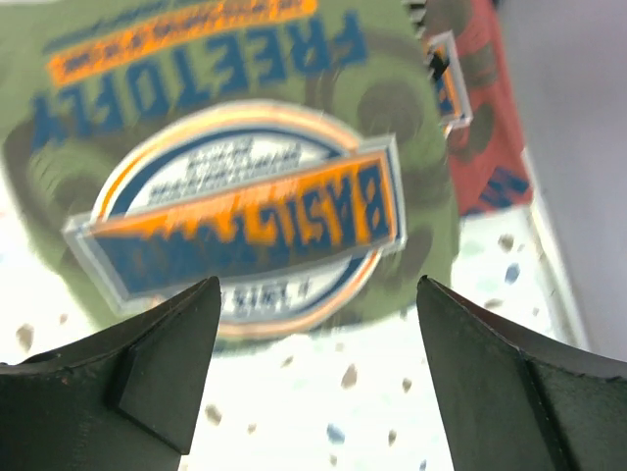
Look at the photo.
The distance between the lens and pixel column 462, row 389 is 10.2 centimetres.
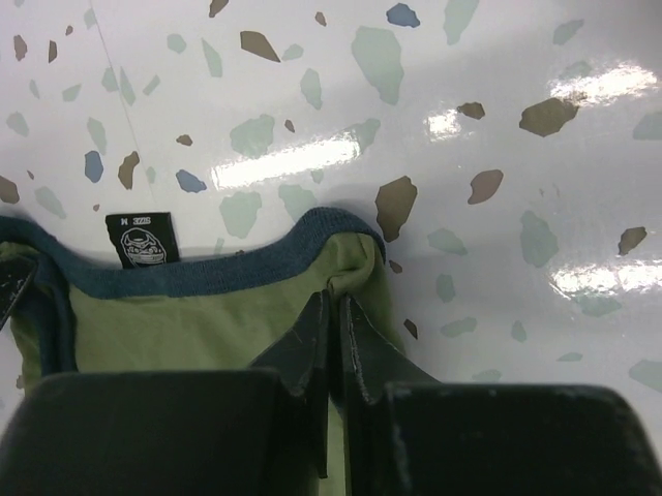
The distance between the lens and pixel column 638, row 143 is 12.1 centimetres.
